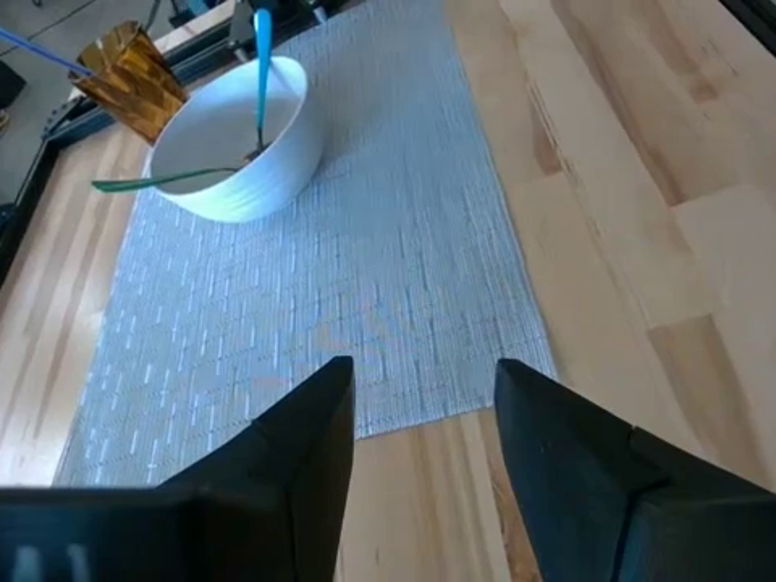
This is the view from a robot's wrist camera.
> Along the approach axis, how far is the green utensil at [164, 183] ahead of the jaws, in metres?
0.338 metres
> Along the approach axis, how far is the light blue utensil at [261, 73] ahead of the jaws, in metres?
0.392 metres
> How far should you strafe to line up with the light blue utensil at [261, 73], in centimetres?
11.9 centimetres left
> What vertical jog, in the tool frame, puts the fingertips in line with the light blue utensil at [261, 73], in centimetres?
8.3 centimetres up
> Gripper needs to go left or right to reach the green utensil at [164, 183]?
Left
